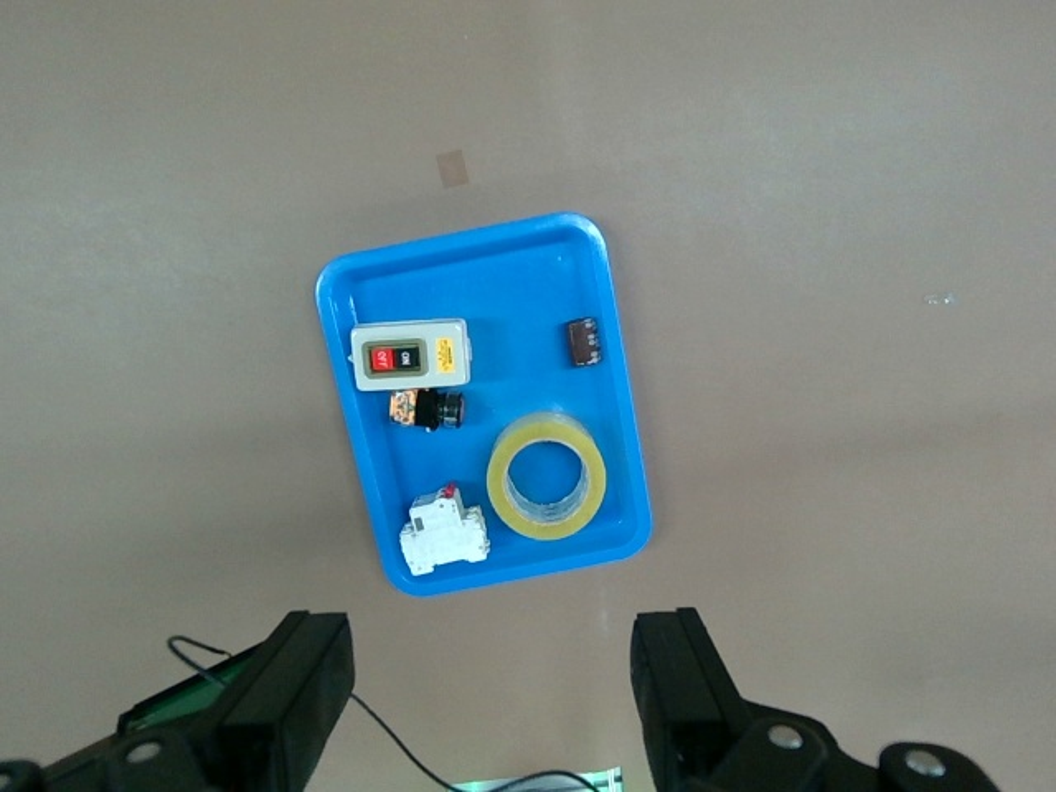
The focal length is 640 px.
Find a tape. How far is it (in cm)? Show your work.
Position in the image: (537, 520)
Edge pixels: (546, 413), (546, 538)
Size in pixels = 538 - 413 = 125 px
True size: about 11.8 cm
Distance from the camera = focal length * true size / size in pixels = 640 * 11.8 / 125 = 60.4 cm
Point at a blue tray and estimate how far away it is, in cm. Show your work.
Position in the image: (518, 279)
Edge pixels: (453, 235), (520, 578)
Size in pixels = sqrt((520 - 453)^2 + (578 - 235)^2) = 349 px
True size: about 33.1 cm
Distance from the camera = focal length * true size / size in pixels = 640 * 33.1 / 349 = 60.7 cm
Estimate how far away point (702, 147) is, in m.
0.58
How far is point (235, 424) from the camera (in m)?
0.62
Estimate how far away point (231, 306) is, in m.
0.60
